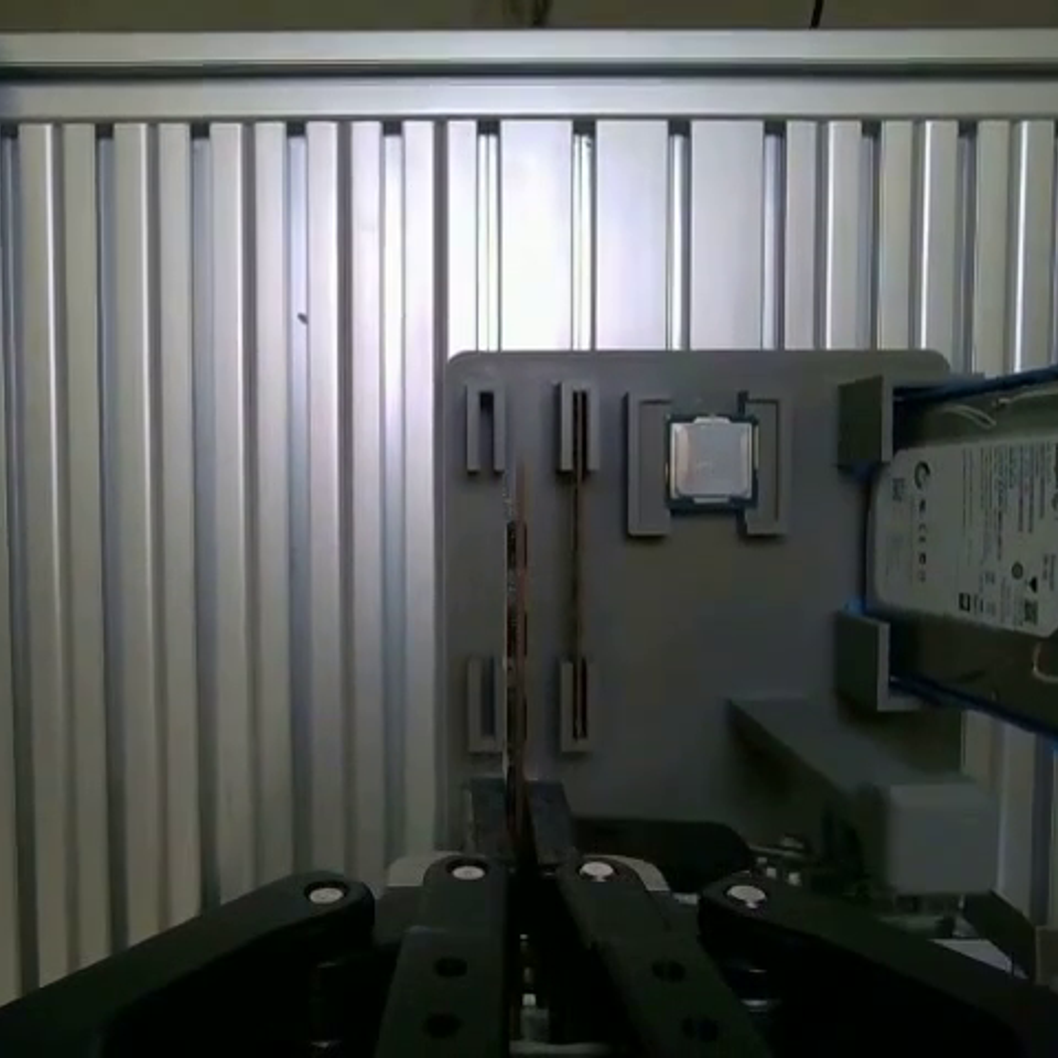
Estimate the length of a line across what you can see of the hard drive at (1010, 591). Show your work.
Actual size ≈ 10.3 cm
Opposite edges: (1010, 380), (1010, 717)
Apparent size = 717 - 380 = 337 px
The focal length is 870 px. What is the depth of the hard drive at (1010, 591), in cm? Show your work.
Distance from the camera = focal length * actual size / apparent size = 870 * 10.3 / 337 = 26.6 cm
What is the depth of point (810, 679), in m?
0.356
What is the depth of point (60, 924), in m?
0.370
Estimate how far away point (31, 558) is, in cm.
36.3
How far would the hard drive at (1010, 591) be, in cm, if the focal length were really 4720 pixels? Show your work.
Distance from the camera = focal length * actual size / apparent size = 4720 * 10.3 / 337 = 144.3 cm
